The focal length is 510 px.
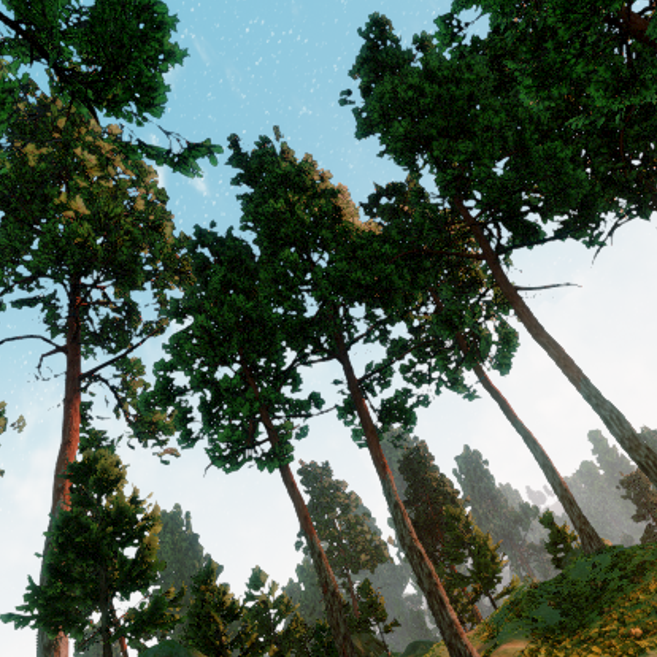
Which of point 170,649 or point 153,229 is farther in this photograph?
point 153,229

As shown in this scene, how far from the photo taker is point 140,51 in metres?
8.44

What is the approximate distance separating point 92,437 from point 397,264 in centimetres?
3055

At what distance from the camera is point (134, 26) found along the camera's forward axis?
822 cm

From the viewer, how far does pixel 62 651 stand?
2848cm

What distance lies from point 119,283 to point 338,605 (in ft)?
104

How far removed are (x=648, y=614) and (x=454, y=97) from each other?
21.3m

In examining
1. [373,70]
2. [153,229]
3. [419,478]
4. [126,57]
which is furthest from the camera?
[419,478]

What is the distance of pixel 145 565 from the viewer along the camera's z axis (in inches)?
1013

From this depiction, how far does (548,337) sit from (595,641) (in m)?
10.3

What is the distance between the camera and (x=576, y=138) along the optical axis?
24.9 m

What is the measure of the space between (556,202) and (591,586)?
16.5 m

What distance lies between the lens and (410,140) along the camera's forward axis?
24.0 m

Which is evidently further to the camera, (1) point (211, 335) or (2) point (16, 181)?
(2) point (16, 181)

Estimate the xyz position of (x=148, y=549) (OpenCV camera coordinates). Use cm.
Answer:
(-936, 1156, 2648)

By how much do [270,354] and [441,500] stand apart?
4366 centimetres

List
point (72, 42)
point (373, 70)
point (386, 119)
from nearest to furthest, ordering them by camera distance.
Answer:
point (72, 42) < point (386, 119) < point (373, 70)

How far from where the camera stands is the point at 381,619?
4273 centimetres

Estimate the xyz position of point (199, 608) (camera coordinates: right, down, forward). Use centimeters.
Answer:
(-770, 1675, 3022)

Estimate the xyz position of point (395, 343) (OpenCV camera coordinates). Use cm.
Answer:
(433, 99, 3229)

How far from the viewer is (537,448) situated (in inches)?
1085

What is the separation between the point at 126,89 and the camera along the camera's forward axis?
30.9 feet

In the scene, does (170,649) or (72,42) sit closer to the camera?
(72,42)
